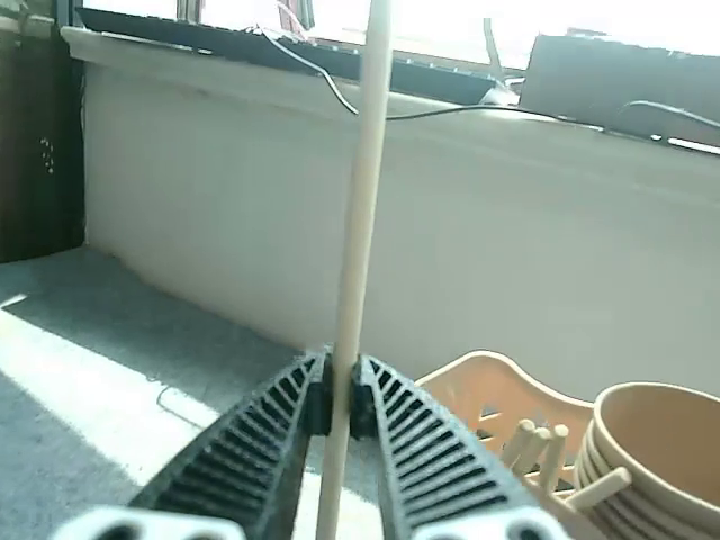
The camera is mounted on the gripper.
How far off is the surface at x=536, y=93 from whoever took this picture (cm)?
Roughly 36.1 centimeters from the viewpoint.
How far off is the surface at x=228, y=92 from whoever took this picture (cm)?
Roughly 48.5 centimeters from the viewpoint.
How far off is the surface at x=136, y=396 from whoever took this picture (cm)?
Roughly 43.9 centimeters from the viewpoint.
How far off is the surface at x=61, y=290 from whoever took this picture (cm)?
Roughly 59.2 centimeters from the viewpoint.
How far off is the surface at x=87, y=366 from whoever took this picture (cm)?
Roughly 46.8 centimeters from the viewpoint.
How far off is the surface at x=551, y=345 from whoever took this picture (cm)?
Roughly 41.8 centimeters from the viewpoint.
